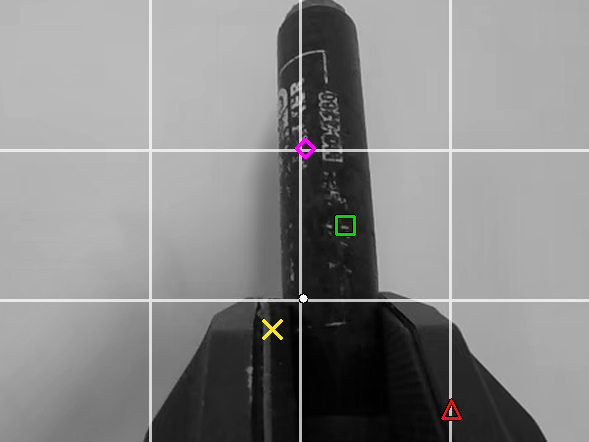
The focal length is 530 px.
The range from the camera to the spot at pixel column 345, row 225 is 9.0 cm.
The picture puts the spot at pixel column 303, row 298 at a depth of 8.6 cm.
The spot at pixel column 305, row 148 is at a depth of 9.6 cm.
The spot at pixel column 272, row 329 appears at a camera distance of 7.7 cm.
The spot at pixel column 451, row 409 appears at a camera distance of 6.1 cm.
